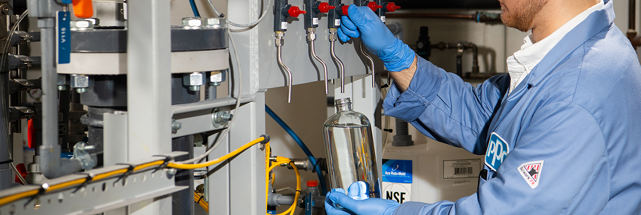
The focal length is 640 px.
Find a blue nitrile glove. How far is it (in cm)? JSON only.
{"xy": [375, 38], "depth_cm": 103.7}
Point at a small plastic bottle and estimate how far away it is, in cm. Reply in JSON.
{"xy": [350, 149], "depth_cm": 111.2}
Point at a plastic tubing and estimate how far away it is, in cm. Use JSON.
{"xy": [299, 144], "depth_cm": 139.6}
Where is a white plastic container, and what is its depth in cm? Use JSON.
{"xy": [431, 172], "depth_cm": 134.6}
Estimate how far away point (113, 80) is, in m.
0.73
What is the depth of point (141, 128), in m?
0.69
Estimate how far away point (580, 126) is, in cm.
78.9
